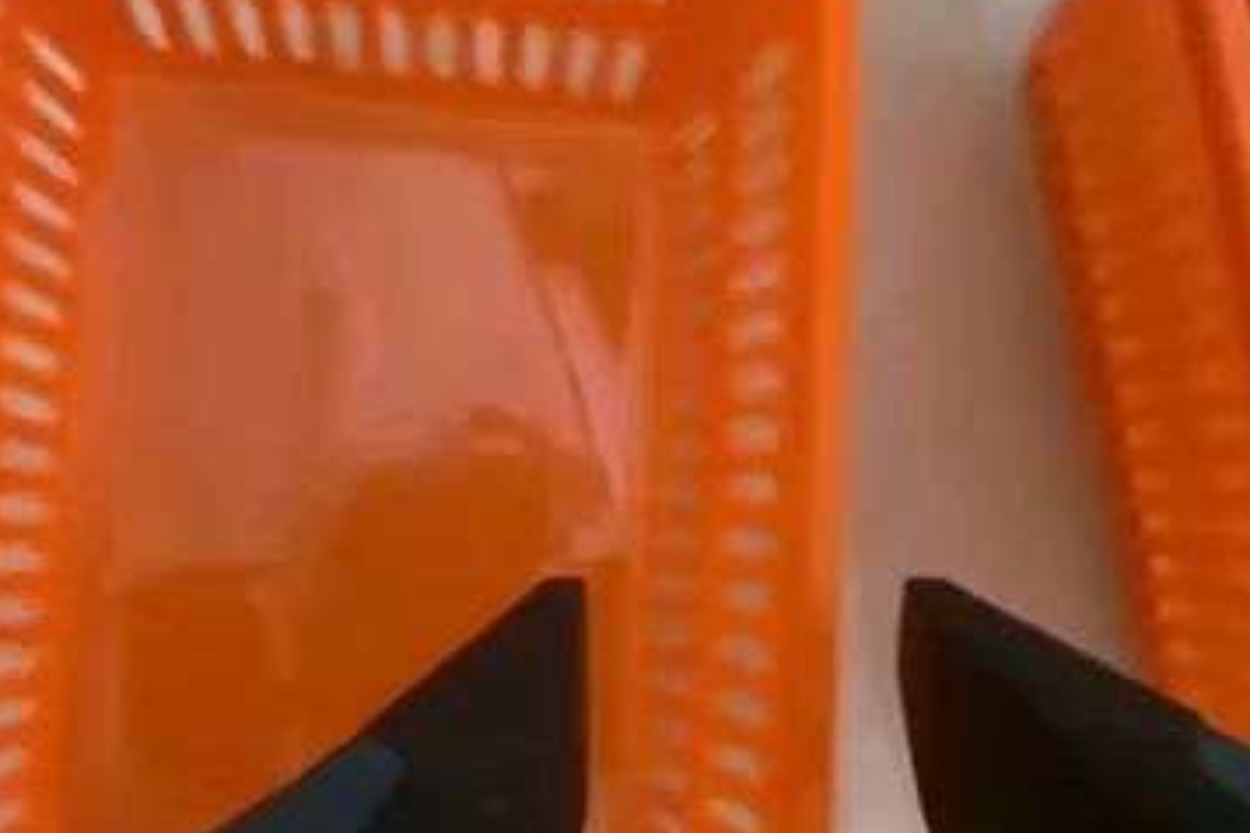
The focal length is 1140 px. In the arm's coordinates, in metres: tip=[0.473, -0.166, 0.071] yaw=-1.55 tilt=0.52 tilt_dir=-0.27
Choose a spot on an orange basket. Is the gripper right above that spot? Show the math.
Orange basket: pixel (313, 327)
Going straight down, the gripper lands at: (616, 650)
Error right in the image ~ -0.052 m
Error up in the image ~ 0.053 m
Image right, in the arm's axes = (cos(yaw), sin(yaw)) = (cos(-1.55), sin(-1.55)) = (0.021, -1.000)
Image up, in the arm's axes = (-sin(yaw), cos(yaw)) = (1.000, 0.021)
Move = error right * image right + error up * image up = -0.052 * (0.021, -1.000) + 0.053 * (1.000, 0.021) = (0.052, 0.053) m
Target = tip + move = (0.473, -0.166) + (0.052, 0.053) = (0.525, -0.113) m
Length of the move = sqrt(0.052**2 + 0.053**2) = 0.074 m
Lined up (within 0.02 m)? 0.074 >= 0.02, so no
